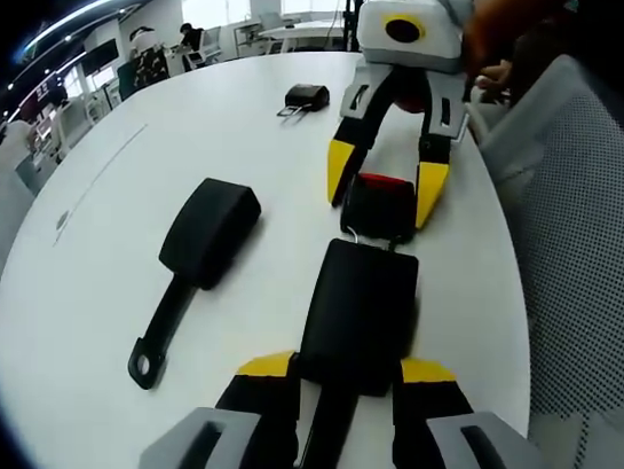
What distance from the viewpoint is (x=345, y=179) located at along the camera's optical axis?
0.177m

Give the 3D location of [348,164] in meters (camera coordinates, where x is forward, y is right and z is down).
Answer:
(0.173, 0.026, -0.052)

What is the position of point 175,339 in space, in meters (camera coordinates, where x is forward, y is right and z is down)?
(0.131, -0.092, 0.067)

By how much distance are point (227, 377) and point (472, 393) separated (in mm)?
142

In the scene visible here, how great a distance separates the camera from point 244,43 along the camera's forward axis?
9.872ft

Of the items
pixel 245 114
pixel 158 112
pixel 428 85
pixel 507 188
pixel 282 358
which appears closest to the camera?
pixel 282 358

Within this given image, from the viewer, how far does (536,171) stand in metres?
0.144

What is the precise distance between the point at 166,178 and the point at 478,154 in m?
0.351

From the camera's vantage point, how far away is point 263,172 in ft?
0.703

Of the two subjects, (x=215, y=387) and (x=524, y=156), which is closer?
(x=215, y=387)

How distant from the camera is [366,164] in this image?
210mm

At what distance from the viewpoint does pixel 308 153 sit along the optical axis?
0.226 metres

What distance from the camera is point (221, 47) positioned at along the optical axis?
2924mm

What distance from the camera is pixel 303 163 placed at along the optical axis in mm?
217

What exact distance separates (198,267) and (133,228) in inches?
4.98

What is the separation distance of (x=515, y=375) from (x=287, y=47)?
222.9cm

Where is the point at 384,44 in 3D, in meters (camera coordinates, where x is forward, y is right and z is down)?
(0.129, 0.046, -0.138)

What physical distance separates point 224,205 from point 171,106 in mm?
429

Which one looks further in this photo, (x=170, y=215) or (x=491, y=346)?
(x=170, y=215)

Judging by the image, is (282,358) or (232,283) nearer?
(282,358)

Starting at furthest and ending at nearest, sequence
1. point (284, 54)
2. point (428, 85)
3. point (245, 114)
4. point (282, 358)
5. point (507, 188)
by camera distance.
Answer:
point (284, 54)
point (245, 114)
point (507, 188)
point (428, 85)
point (282, 358)

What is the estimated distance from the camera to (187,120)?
322 millimetres

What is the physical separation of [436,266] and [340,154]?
0.348 feet
